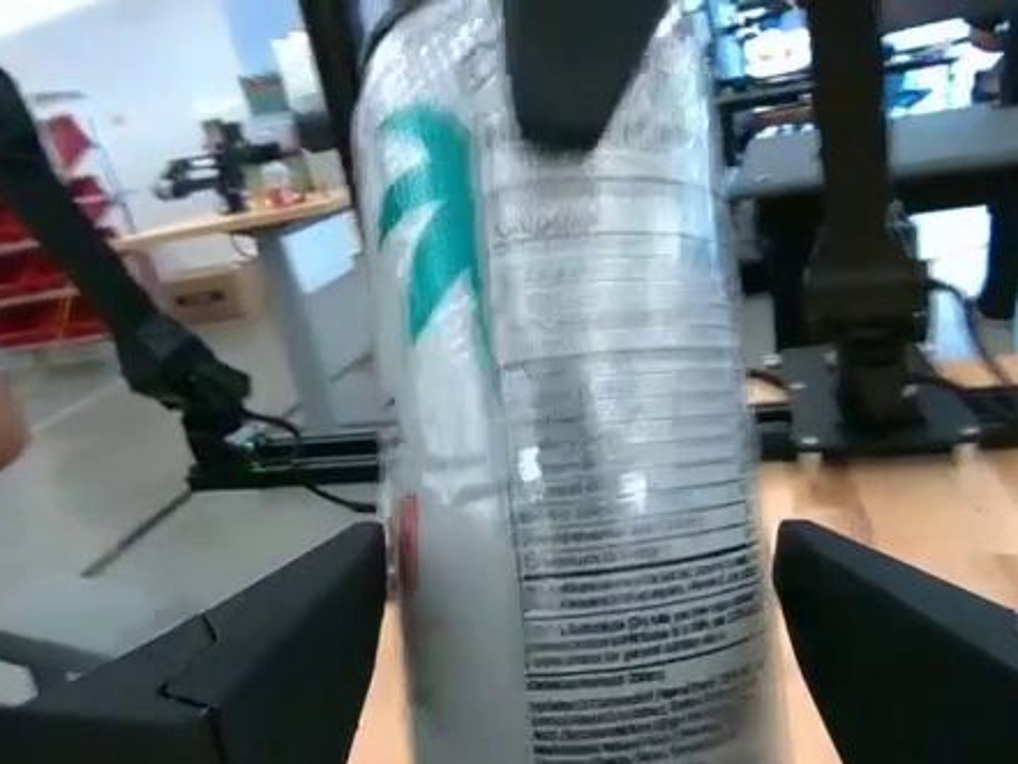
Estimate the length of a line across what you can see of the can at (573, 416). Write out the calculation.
Actual size ≈ 5.1 cm
Opposite edges: (386, 433), (744, 401)
Size in the image = √((744 - 386)² + (433 - 401)²) = 359 px
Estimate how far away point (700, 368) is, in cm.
9.9
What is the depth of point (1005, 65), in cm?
115.3
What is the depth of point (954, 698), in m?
0.070
